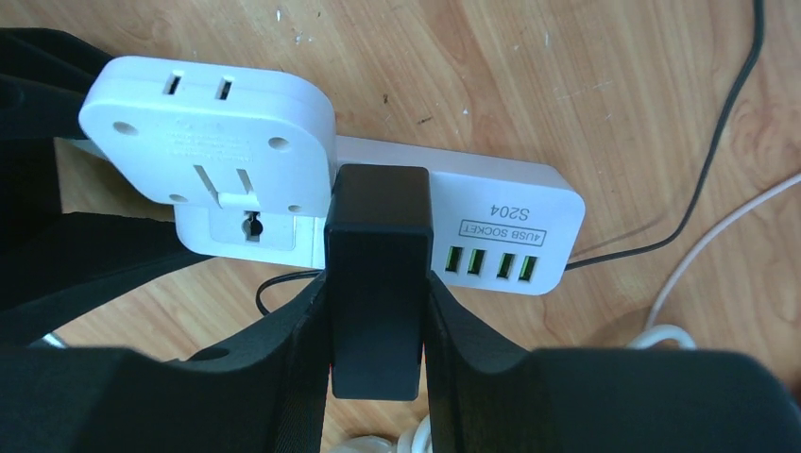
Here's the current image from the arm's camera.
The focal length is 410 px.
gripper to the white square adapter located at (215, 134): go left or go right?
=> Left
Along the line the hand is pointing, how far ahead of the fingertips does the white square adapter located at (215, 134) lie?
=> 0.5 cm
